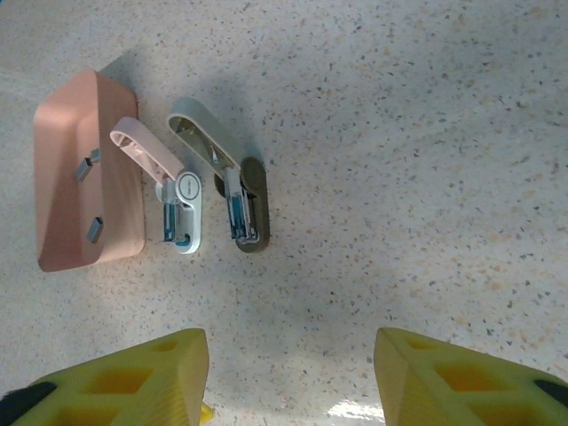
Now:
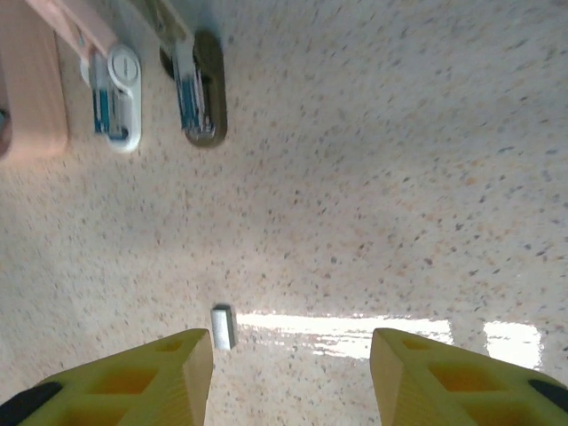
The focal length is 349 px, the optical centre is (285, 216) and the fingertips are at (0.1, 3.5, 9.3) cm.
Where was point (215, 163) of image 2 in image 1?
[260, 265]
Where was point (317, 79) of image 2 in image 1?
[344, 193]
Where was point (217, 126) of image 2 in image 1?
[261, 233]
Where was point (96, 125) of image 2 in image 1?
[165, 231]
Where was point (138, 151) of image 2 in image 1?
[198, 253]
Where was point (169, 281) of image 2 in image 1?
[221, 372]
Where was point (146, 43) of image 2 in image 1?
[206, 165]
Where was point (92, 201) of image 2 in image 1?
[160, 294]
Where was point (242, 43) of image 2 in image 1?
[281, 164]
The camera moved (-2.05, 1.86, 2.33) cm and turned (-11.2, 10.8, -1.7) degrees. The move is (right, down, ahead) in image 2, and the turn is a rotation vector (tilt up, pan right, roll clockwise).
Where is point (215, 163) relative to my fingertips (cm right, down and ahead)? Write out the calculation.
In image 1: (260, 265)
Lens distortion: small
Corrected for the turn = (260, 265) rotated by (11.2, -10.8, 1.7) degrees = (192, 195)
Shift in y = 195 - 163 = 32 px
Pixels from centre = 195 - 216 = -21 px
Depth = (focal length × move down - pixels from centre × move ahead) / shift = (349 × 1.86 - (-21) × 2.33) / 32 = (649.14 - (-48.93)) / 32 = 698.07 / 32 = 21.8 cm
Right of the camera = (x - centre x) × depth / focal length = (215 - 285) × 21.8 / 349 = -4.4 cm
Down from the camera = (y - centre y) × depth / focal length = (163 - 216) × 21.8 / 349 = -3.3 cm
From the fingertips = (right, down, depth) - fingertips = (-4.4, -3.3, 21.8) - (0.1, 3.5, 9.3) = (-4.5, -6.8, 12.5) cm
Between the fingers? no
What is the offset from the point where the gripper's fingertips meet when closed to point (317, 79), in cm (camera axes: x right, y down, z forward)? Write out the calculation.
In image 1: (344, 193)
Lens distortion: small
Corrected for the turn = (344, 193) rotated by (11.2, -10.8, 1.7) degrees = (280, 124)
Shift in y = 124 - 79 = 45 px
Pixels from centre = 124 - 216 = -92 px
Depth = (focal length × move down - pixels from centre × move ahead) / shift = (349 × 1.86 - (-92) × 2.33) / 45 = (649.14 - (-214.36)) / 45 = 863.5 / 45 = 19.2 cm
Right of the camera = (x - centre x) × depth / focal length = (317 - 285) × 19.2 / 349 = 1.8 cm
Down from the camera = (y - centre y) × depth / focal length = (79 - 216) × 19.2 / 349 = -7.5 cm
From the fingertips = (right, down, depth) - fingertips = (1.8, -7.5, 19.2) - (0.1, 3.5, 9.3) = (1.7, -11.0, 9.9) cm
Between the fingers? no
